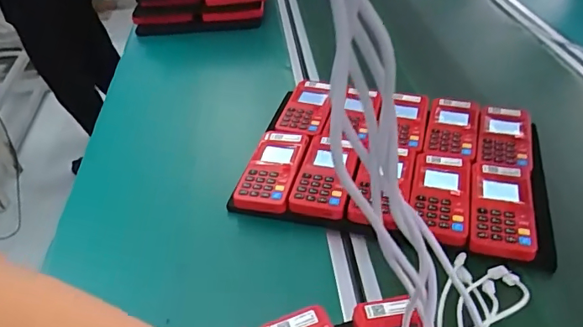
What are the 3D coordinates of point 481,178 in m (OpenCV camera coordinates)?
(0.198, 0.015, 0.505)

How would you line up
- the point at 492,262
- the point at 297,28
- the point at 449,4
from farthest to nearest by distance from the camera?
1. the point at 297,28
2. the point at 449,4
3. the point at 492,262

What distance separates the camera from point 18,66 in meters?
2.230

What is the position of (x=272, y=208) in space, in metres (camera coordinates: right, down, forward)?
(-0.020, 0.048, 0.524)

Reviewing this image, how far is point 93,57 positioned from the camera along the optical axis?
4.530ft

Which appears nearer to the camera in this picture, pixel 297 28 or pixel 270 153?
pixel 270 153

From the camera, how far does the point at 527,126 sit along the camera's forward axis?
55.5 centimetres

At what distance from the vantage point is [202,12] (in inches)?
34.92

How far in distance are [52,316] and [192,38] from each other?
0.717 meters

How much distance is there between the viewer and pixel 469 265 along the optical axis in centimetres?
46.0

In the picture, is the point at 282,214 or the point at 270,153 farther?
the point at 270,153

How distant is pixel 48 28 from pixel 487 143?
123.1cm

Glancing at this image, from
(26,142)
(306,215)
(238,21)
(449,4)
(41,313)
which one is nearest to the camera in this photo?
(41,313)

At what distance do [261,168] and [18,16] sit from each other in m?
1.136

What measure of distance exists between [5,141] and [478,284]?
5.756 feet

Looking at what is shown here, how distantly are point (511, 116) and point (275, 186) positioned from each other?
28.7 centimetres

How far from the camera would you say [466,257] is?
18.28 inches

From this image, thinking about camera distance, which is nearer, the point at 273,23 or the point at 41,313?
the point at 41,313

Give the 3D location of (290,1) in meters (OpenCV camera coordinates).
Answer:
(-0.004, -0.455, 1.362)

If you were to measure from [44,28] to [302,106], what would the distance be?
1.025 m

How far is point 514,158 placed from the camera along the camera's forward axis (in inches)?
20.69

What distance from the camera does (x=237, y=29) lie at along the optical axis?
88.4cm

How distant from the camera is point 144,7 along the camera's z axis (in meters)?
0.905
